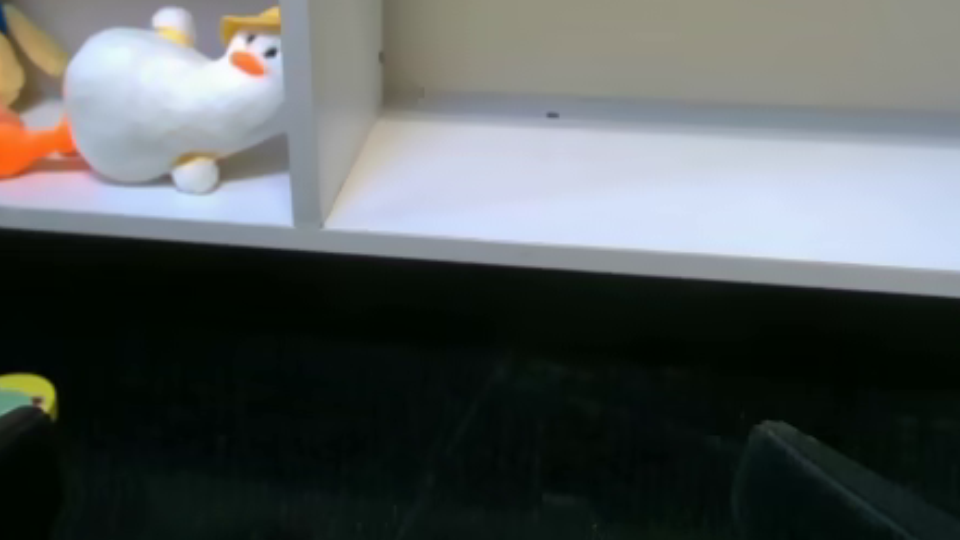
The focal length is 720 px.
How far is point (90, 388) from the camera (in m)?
0.362
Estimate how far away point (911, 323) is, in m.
0.398
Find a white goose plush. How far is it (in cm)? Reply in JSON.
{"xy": [168, 109], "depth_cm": 33.5}
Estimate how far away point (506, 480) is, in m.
0.307
